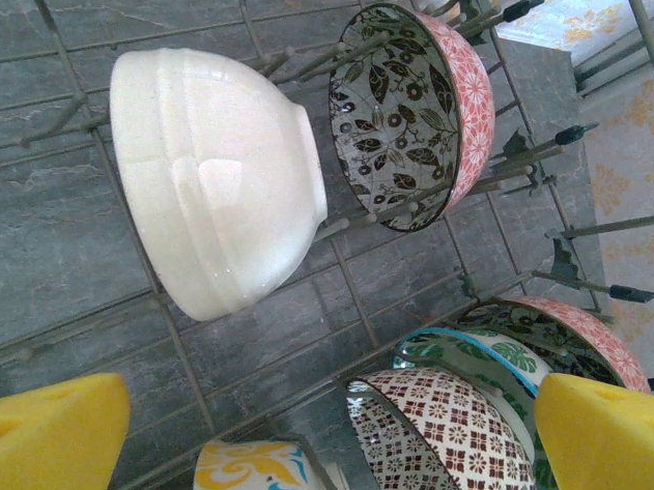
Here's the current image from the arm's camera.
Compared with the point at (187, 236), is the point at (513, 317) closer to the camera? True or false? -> False
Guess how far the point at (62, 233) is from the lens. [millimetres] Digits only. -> 245
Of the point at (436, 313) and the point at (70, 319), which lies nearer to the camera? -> point at (70, 319)
